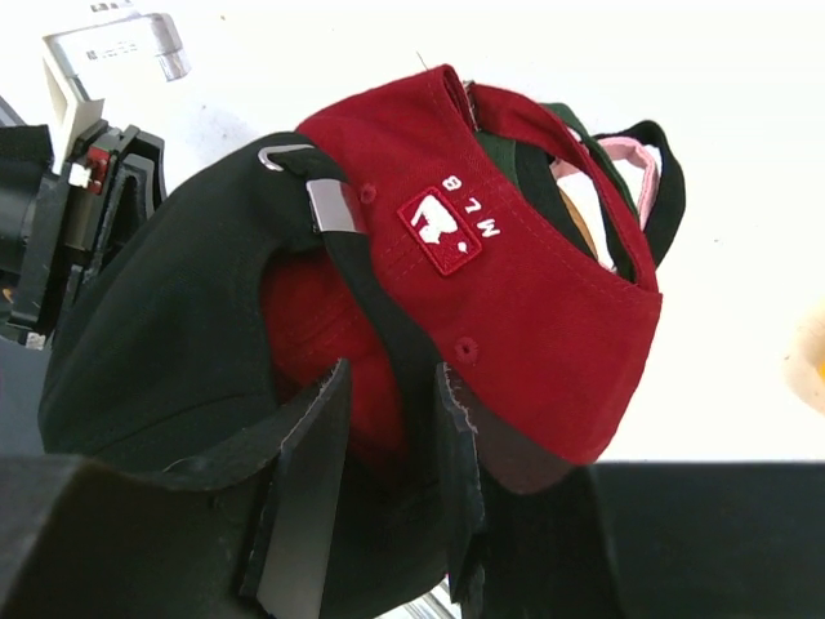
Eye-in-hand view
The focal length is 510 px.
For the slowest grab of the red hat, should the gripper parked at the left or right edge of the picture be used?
left

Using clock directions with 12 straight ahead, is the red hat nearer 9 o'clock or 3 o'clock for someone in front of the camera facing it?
9 o'clock

